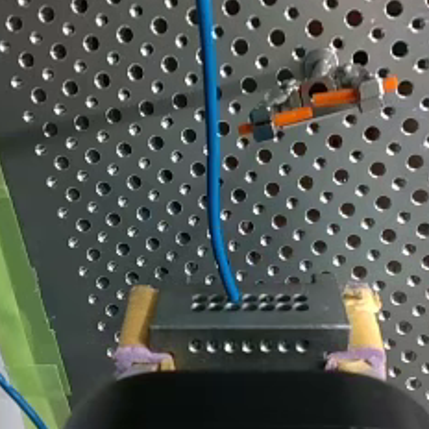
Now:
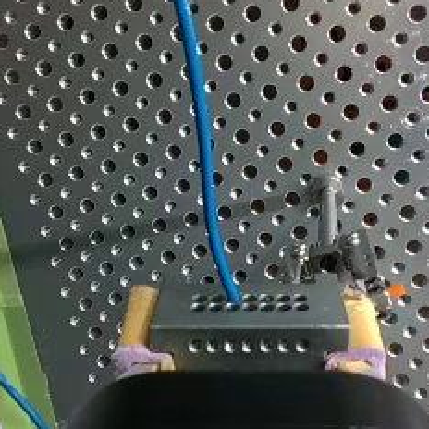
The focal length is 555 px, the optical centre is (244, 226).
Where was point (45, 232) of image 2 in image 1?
[28, 117]
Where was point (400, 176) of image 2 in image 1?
[398, 49]
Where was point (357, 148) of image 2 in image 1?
[354, 21]
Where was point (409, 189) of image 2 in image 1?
[407, 62]
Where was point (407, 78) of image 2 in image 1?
out of view
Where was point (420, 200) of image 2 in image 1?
[418, 74]
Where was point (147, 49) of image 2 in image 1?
out of view
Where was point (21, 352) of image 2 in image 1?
[9, 246]
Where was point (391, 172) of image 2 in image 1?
[388, 44]
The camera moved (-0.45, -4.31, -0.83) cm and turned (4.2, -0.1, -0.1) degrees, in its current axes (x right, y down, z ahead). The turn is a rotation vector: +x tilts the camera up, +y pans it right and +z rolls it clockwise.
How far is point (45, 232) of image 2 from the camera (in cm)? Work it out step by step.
Match in image 1: (28, 117)
Lens distortion: small
With the camera's turn undone = (28, 117) rotated by (-4.2, 0.1, 0.1) degrees = (32, 158)
Disparity in y = 158 - 232 = -74 px
Pixels from centre = 158 - 226 = -68 px
Depth = (focal length * move down - pixels from centre * move ahead) / disparity = (555 * (-4.31) - (-68) * (-0.83)) / (-74) = (-2392.05 - 56.44) / (-74) = -2448.49 / (-74) = 33.1 cm
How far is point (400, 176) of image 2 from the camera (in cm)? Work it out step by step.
Match in image 1: (398, 49)
Lens distortion: small
With the camera's turn undone = (398, 49) rotated by (-4.2, 0.1, 0.1) degrees = (396, 93)
Disparity in y = 93 - 176 = -83 px
Pixels from centre = 93 - 226 = -133 px
Depth = (focal length * move down - pixels from centre * move ahead) / disparity = (555 * (-4.31) - (-133) * (-0.83)) / (-83) = (-2392.05 - 110.39) / (-83) = -2502.44 / (-83) = 30.1 cm
